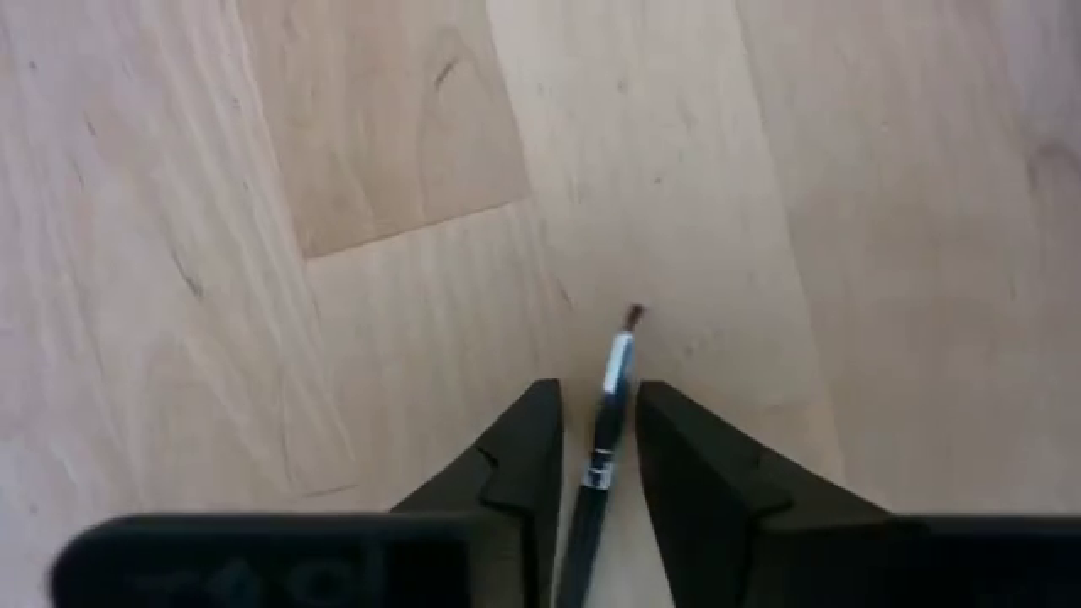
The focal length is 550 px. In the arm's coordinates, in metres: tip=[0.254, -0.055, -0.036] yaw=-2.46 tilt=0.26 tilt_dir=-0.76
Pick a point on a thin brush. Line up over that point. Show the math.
Thin brush: pixel (602, 429)
Spot straight below the gripper: (596, 402)
Gap right in the image ≈ 0.000 m
Gap up in the image ≈ 0.001 m
Image right, in the arm's axes = (cos(yaw), sin(yaw)) = (cos(-2.46), sin(-2.46)) = (-0.777, -0.630)
Image up, in the arm's axes = (-sin(yaw), cos(yaw)) = (0.630, -0.777)
Move = gap right · image right + gap up · image up = 0.000 · (-0.777, -0.630) + 0.001 · (0.630, -0.777) = (0.001, -0.001) m
New position = tip + move = (0.254, -0.055) + (0.001, -0.001) = (0.255, -0.056) m
Length of the move = √(0.001² + (-0.001)²) = 0.001 m
Lined up already (within 0.02 m)? 0.001 < 0.02, so yes
